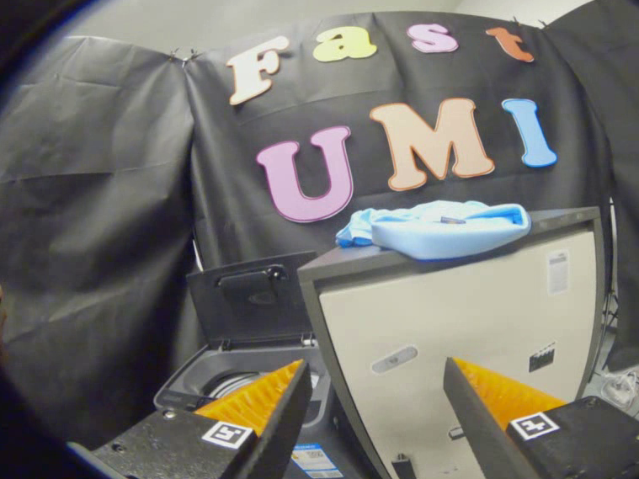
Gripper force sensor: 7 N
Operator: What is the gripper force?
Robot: 7 N
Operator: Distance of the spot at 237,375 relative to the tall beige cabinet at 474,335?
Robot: approx. 55.9 cm
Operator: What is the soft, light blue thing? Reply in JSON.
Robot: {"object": "folded cloth or garment"}
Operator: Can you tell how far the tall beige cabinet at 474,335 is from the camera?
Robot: approx. 23.9 cm
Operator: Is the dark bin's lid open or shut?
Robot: The dark bin's lid is open.
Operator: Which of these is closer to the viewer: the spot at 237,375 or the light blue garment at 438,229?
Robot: the light blue garment
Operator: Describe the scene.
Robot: A gripper with orange-lined fingers faces a pale cabinet with a dark frame and a light blue cloth on top. Beside it is a dark bin with its lid up. Black sheeting hangs behind, decorated with colourful letters.
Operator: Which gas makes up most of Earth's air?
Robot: Nitrogen
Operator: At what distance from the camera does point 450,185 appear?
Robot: approx. 70.6 cm
